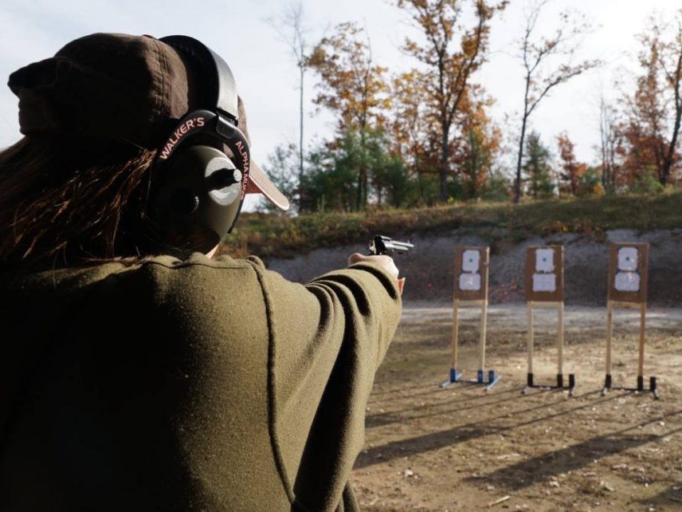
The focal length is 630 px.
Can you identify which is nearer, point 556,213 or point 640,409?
point 640,409

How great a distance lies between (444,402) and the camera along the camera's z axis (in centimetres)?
568

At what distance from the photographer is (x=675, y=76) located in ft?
68.8

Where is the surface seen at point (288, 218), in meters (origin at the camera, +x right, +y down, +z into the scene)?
(-1.75, -1.25, 20.75)

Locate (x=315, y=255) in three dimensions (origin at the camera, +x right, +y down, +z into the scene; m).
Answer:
(-0.71, -0.01, 17.78)

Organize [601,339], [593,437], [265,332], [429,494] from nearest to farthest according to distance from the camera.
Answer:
[265,332], [429,494], [593,437], [601,339]

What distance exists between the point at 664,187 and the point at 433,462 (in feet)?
56.2

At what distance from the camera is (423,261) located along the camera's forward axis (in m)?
16.4

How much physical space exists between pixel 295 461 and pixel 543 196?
80.7 ft

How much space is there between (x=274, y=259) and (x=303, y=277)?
134 centimetres

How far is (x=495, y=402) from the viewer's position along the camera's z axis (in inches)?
221

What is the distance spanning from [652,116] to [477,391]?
20.0 meters

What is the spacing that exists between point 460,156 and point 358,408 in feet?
78.4

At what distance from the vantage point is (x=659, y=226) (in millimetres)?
14813

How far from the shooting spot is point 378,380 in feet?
22.0

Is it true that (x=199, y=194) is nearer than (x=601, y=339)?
Yes

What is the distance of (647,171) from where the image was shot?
23266 mm

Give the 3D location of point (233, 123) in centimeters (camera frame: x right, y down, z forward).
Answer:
(-17, -22, 102)

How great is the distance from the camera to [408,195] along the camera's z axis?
23656mm

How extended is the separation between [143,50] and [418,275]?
1537 cm

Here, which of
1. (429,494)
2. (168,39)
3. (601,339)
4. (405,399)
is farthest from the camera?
(601,339)

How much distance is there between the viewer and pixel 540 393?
5.90m

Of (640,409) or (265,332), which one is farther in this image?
(640,409)
